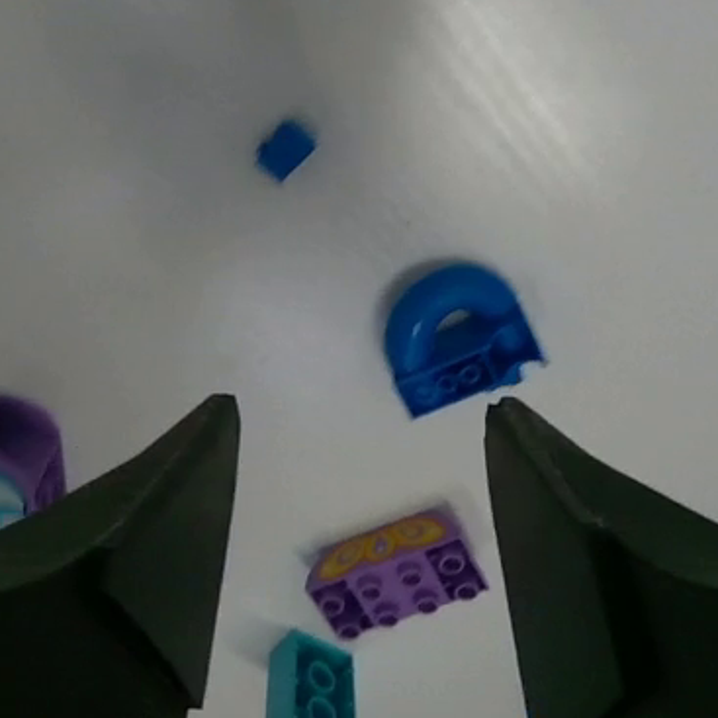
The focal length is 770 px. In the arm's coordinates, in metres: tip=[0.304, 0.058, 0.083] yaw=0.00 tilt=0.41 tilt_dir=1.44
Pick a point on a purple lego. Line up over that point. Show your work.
Purple lego: pixel (405, 566)
Spot straight below the gripper: (344, 229)
Offset right in the image: about 0.019 m
Offset up in the image: about -0.125 m
Image right, in the arm's axes = (cos(yaw), sin(yaw)) = (cos(0.00), sin(0.00)) = (1.000, 0.000)
Image up, in the arm's axes = (-sin(yaw), cos(yaw)) = (0.000, 1.000)
Move = offset right * image right + offset up * image up = 0.019 * (1.000, 0.000) + (-0.125) * (0.000, 1.000) = (0.019, -0.125) m
Target = tip + move = (0.304, 0.058) + (0.019, -0.125) = (0.323, -0.067) m
Distance to move = sqrt(0.019^2 + (-0.125)^2) = 0.126 m
Lined up before moving (within 0.02 m)? 0.126 >= 0.02, so no
